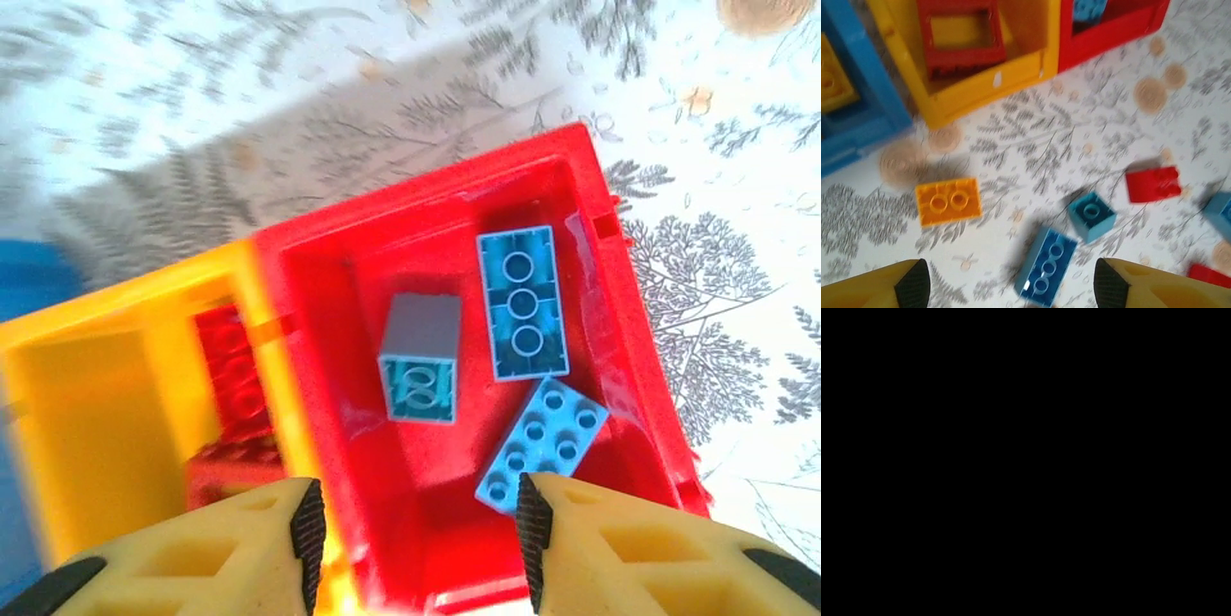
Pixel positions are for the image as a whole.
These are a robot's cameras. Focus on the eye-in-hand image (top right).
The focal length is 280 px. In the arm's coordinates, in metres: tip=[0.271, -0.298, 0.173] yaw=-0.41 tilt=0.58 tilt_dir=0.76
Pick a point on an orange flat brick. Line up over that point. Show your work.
Orange flat brick: at (947, 201)
Going straight down, the gripper lands at: (967, 222)
Error right in the image ≈ -0.019 m
Error up in the image ≈ 0.020 m
Image right, in the arm's axes = (cos(yaw), sin(yaw)) = (cos(-0.41), sin(-0.41)) = (0.917, -0.399)
Image up, in the arm's axes = (-sin(yaw), cos(yaw)) = (0.399, 0.917)
Move = error right × image right + error up × image up = -0.019 × (0.917, -0.399) + 0.020 × (0.399, 0.917) = (-0.009, 0.026) m
Goal = tip + move = (0.271, -0.298) + (-0.009, 0.026) = (0.262, -0.272) m
Length of the move = √((-0.009)² + 0.026²) = 0.028 m
Lined up before the move (within 0.02 m)? 0.028 ≥ 0.02, so no
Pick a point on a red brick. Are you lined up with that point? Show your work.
Red brick: at (1154, 184)
Going straight down, the gripper lands at: (967, 222)
Error right in the image ≈ 0.180 m
Error up in the image ≈ 0.032 m
Image right, in the arm's axes = (cos(yaw), sin(yaw)) = (cos(-0.41), sin(-0.41)) = (0.917, -0.399)
Image up, in the arm's axes = (-sin(yaw), cos(yaw)) = (0.399, 0.917)
Move = error right × image right + error up × image up = 0.180 × (0.917, -0.399) + 0.032 × (0.399, 0.917) = (0.178, -0.042) m
Goal = tip + move = (0.271, -0.298) + (0.178, -0.042) = (0.449, -0.340) m
Length of the move = √(0.178² + (-0.042)²) = 0.183 m
Lined up (within 0.02 m)? 0.183 ≥ 0.02, so no
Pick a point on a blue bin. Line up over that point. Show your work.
Blue bin: at (876, 78)
Going straight down, the gripper lands at: (967, 222)
Error right in the image ≈ -0.057 m
Error up in the image ≈ 0.090 m
Image right, in the arm's axes = (cos(yaw), sin(yaw)) = (cos(-0.41), sin(-0.41)) = (0.917, -0.399)
Image up, in the arm's axes = (-sin(yaw), cos(yaw)) = (0.399, 0.917)
Move = error right × image right + error up × image up = -0.057 × (0.917, -0.399) + 0.090 × (0.399, 0.917) = (-0.016, 0.105) m
Goal = tip + move = (0.271, -0.298) + (-0.016, 0.105) = (0.255, -0.193) m
Length of the move = √((-0.016)² + 0.105²) = 0.106 m
Lined up before the move (within 0.02 m)? 0.106 ≥ 0.02, so no
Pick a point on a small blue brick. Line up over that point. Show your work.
Small blue brick: at (1093, 215)
Going straight down, the gripper lands at: (967, 222)
Error right in the image ≈ 0.113 m
Error up in the image ≈ 0.004 m
Image right, in the arm's axes = (cos(yaw), sin(yaw)) = (cos(-0.41), sin(-0.41)) = (0.917, -0.399)
Image up, in the arm's axes = (-sin(yaw), cos(yaw)) = (0.399, 0.917)
Move = error right × image right + error up × image up = 0.113 × (0.917, -0.399) + 0.004 × (0.399, 0.917) = (0.105, -0.041) m
Goal = tip + move = (0.271, -0.298) + (0.105, -0.041) = (0.376, -0.339) m
Length of the move = √(0.105² + (-0.041)²) = 0.113 m
Lined up before the move (within 0.02 m)? 0.113 ≥ 0.02, so no
